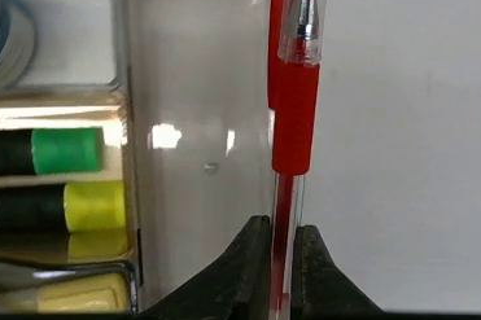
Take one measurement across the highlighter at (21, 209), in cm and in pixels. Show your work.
Physical size ≈ 2.5 cm
Edge pixels: (20, 187), (24, 232)
Apparent size = √((24 - 20)² + (232 - 187)²) = 45 px
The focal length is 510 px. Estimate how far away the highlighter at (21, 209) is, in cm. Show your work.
Depth = focal length × physical size / apparent size = 510 × 2.5 / 45 = 28.3 cm
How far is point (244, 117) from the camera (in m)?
0.308
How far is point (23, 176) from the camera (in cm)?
27.7
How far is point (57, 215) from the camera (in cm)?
27.6
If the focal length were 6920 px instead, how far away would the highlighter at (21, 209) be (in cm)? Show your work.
Depth = focal length × physical size / apparent size = 6920 × 2.5 / 45 = 384.4 cm
